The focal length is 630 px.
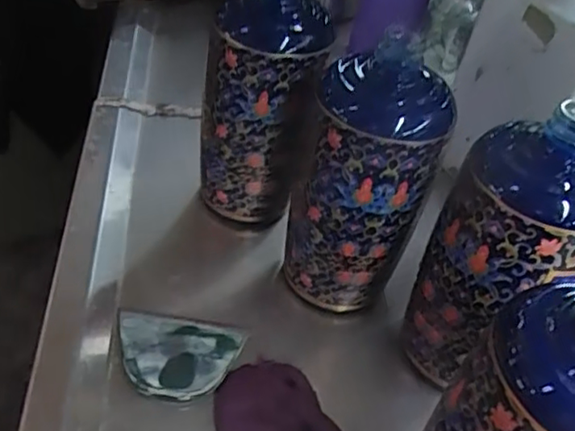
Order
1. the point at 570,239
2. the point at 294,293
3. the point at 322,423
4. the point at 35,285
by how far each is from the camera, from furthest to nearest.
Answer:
the point at 35,285 → the point at 294,293 → the point at 322,423 → the point at 570,239

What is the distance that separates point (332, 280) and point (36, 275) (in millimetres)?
892

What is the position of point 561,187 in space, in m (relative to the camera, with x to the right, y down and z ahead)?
(0.137, -0.014, 0.322)

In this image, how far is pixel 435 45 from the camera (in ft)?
2.258

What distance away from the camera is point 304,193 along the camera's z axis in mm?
394

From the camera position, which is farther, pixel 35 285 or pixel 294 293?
pixel 35 285

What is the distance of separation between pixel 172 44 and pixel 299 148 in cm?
34.7

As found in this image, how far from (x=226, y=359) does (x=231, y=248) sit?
12.1cm

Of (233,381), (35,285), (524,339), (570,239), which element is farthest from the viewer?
(35,285)

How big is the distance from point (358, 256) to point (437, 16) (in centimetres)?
36.7

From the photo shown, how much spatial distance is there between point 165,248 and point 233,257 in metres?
0.063

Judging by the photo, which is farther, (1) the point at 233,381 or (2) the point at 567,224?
(1) the point at 233,381

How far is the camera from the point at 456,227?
0.344 m

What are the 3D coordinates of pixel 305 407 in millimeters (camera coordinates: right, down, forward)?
(10, 109, 362)

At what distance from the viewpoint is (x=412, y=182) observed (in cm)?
36.1

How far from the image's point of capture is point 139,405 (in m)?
0.372

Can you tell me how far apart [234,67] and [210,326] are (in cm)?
16.8

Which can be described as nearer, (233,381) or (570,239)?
(570,239)

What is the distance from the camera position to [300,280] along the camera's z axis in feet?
1.420

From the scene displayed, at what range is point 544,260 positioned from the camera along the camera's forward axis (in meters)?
0.316

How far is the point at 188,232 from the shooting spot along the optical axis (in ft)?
1.661

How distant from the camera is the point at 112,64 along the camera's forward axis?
2.204 feet

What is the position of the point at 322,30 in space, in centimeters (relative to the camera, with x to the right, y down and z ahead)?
(2.2, -12.0, 40.7)
